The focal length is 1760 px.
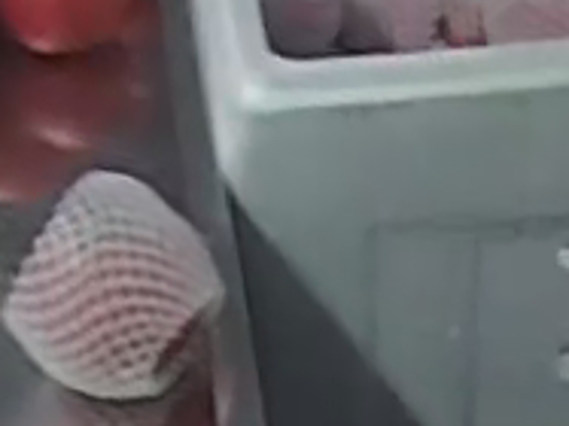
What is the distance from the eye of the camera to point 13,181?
1053 millimetres

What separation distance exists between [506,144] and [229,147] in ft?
0.452

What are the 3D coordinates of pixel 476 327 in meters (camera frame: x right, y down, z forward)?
(0.103, 0.062, 0.959)

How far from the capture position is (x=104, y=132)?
1.011m

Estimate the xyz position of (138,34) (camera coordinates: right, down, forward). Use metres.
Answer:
(-0.084, -0.103, 1.017)

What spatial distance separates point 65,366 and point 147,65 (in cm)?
25.8

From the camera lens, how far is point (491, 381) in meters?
0.984

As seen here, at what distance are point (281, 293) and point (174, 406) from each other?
0.184 m

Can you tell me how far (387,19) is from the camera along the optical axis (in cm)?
123.0

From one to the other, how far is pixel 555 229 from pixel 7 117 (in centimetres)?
31.7

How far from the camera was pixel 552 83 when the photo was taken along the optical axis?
2.870 ft

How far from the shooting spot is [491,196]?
2.963 feet

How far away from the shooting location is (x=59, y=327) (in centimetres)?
73.4

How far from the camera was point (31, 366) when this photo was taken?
75.6cm

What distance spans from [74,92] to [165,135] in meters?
0.058

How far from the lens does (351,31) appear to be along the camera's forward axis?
47.24 inches

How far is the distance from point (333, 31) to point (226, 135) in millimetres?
341

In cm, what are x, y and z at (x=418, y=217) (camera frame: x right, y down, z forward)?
(6.8, 0.3, 90.5)
